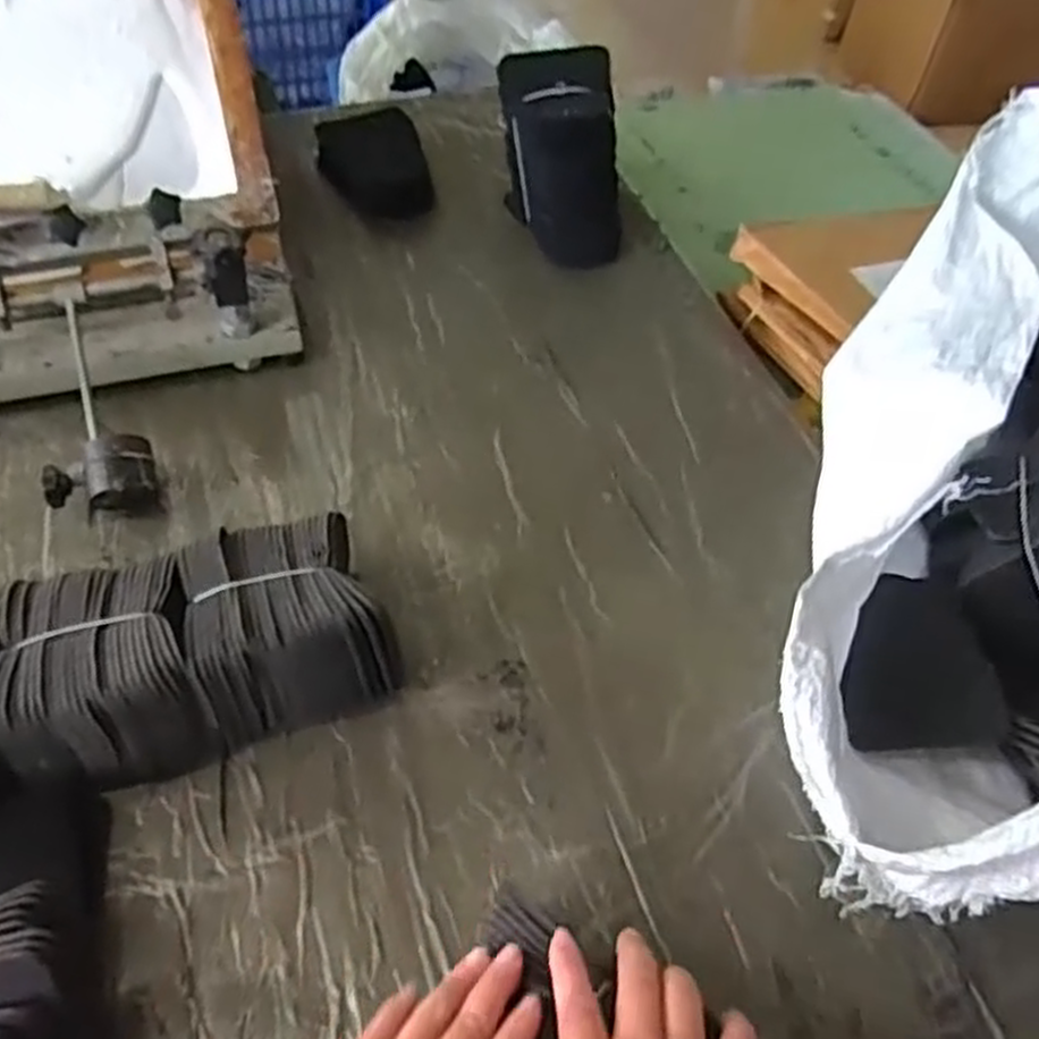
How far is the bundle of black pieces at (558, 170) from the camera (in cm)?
94.3
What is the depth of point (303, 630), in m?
0.587
